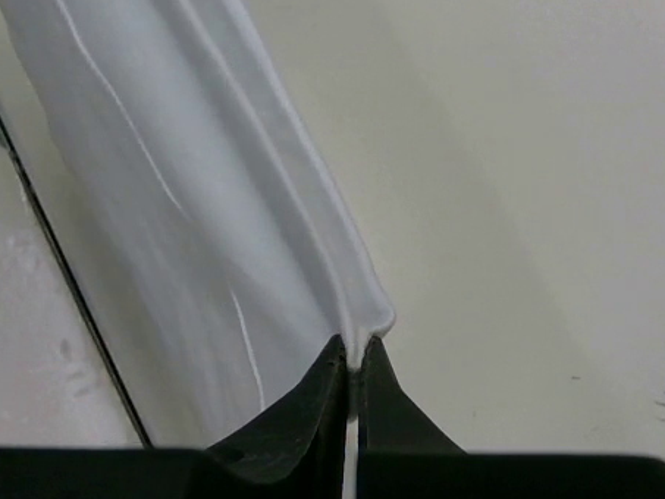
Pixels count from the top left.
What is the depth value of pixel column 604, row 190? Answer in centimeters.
53.2

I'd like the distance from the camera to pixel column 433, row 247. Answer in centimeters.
51.6

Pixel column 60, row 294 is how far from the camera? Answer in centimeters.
50.2

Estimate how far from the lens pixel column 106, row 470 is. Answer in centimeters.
3.4

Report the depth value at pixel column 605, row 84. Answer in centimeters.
55.9

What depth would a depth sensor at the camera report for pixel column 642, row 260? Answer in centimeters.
51.6

